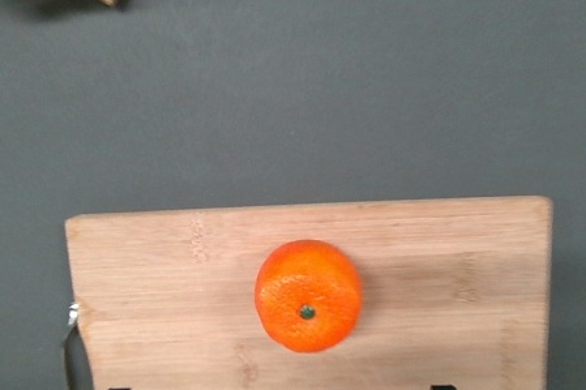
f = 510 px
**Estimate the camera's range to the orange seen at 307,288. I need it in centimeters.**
It's about 29.9 centimeters away.

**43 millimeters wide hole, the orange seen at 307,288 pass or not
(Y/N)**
N

